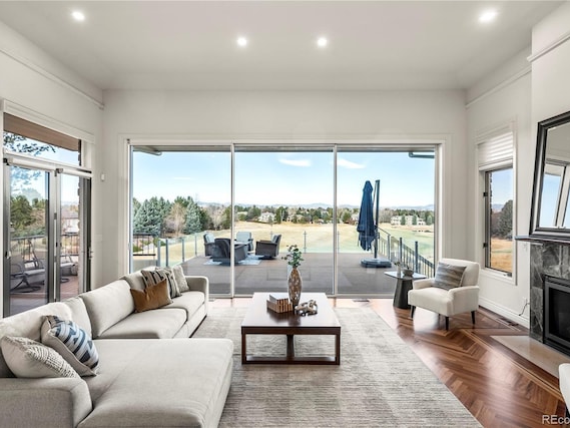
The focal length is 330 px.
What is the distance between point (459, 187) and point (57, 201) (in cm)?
611

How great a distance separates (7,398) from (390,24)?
4449 millimetres

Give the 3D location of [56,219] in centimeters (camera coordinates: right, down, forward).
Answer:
(-309, 7, 452)

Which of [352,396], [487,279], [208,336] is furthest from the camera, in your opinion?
[487,279]

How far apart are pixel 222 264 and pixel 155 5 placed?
12.5 feet

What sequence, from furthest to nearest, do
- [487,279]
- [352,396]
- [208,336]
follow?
[487,279] → [208,336] → [352,396]

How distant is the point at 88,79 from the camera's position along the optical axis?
205 inches

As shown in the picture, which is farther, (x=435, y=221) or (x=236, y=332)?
(x=435, y=221)

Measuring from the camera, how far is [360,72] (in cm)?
498

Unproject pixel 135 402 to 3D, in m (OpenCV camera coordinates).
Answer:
(-0.77, 0.97, 1.72)

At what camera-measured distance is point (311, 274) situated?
229 inches

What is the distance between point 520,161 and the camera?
4275mm

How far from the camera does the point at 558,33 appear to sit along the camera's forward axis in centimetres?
336

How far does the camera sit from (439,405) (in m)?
2.42

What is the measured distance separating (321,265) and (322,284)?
33 cm

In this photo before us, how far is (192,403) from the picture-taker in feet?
5.72

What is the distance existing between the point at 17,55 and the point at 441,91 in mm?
5933

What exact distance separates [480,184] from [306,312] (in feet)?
12.2

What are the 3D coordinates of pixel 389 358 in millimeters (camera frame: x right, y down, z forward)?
(1003, 1389, 3198)

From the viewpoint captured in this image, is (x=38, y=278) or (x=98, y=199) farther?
(x=98, y=199)

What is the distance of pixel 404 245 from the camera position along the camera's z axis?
227 inches

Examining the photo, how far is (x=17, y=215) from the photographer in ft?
12.8

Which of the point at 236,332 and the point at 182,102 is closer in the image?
the point at 236,332
